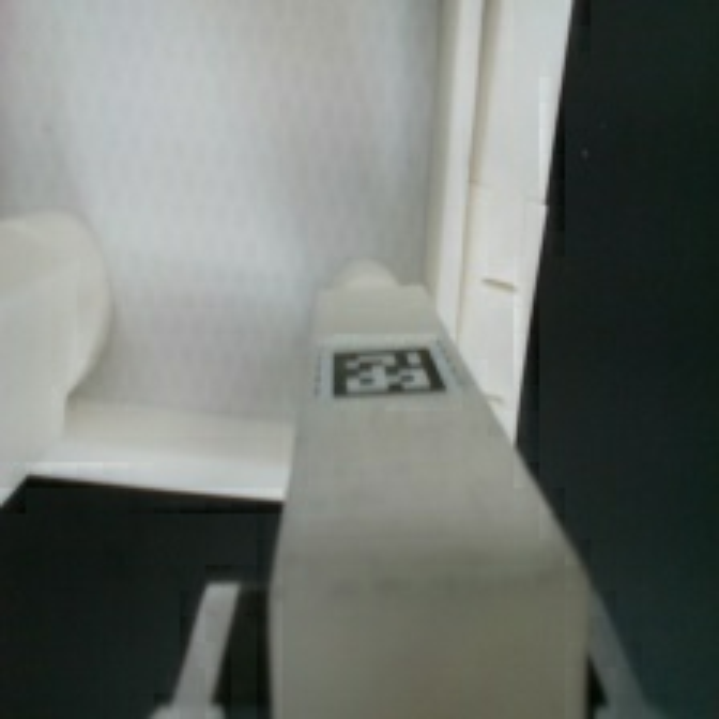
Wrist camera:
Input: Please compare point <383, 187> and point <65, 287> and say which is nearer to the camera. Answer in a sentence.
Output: Pretty sure it's point <65, 287>.
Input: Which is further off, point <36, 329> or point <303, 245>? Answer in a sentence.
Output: That's point <303, 245>.
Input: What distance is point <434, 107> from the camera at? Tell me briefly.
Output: 17.1cm or so.
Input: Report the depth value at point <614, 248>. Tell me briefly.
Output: Depth: 18.5cm.
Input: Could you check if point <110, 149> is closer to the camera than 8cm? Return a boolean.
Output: false
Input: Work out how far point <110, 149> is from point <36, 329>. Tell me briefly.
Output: Looks like 4.7cm.
